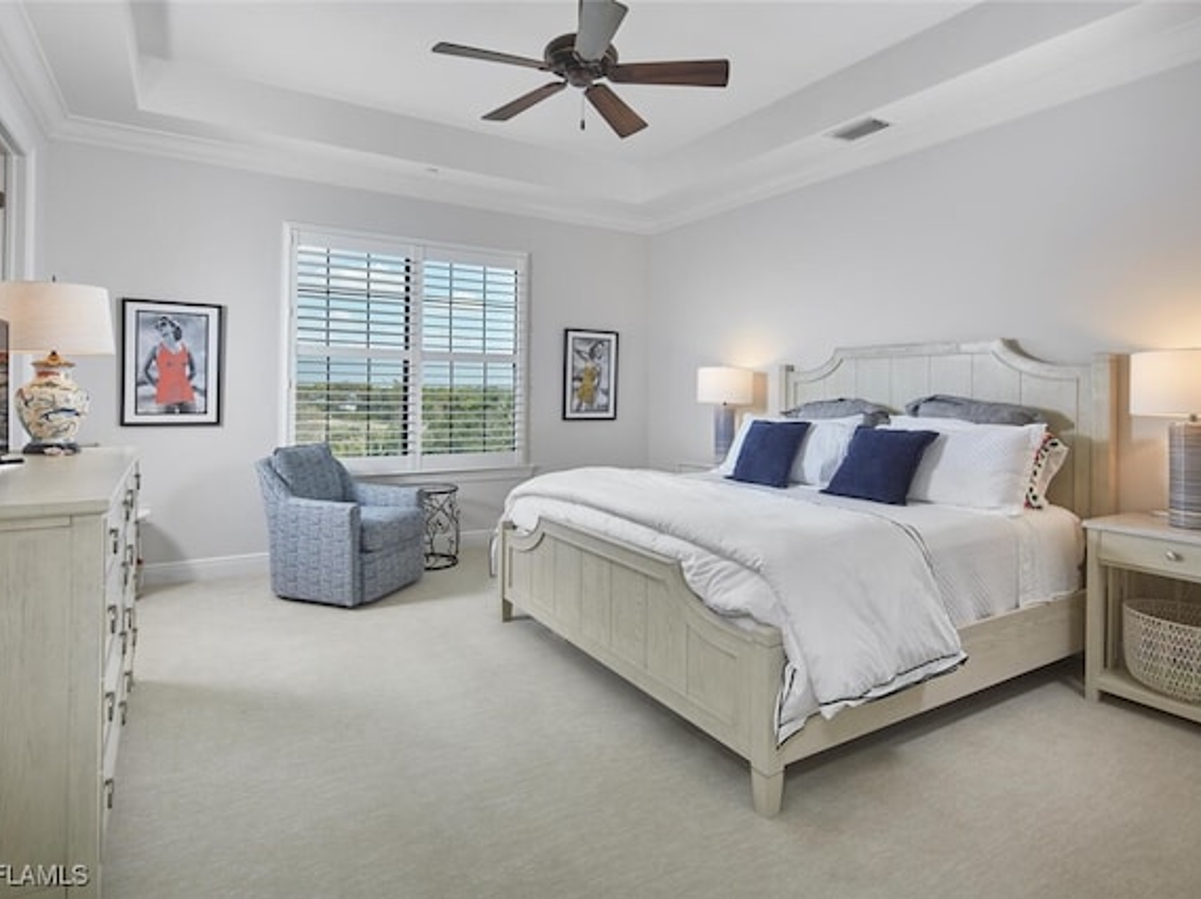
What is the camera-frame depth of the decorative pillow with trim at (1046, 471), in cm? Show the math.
Opposite edges: (1058, 436), (1030, 508)
Physical size parallel to the image plane ≈ 35.9 cm
Size in pixels = √((1058 - 1030)² + (508 - 436)²) = 77 px
Focal length ≈ 710 px
Distance = focal length · physical size / size in pixels = 710 · 35.9 / 77 = 331.0 cm
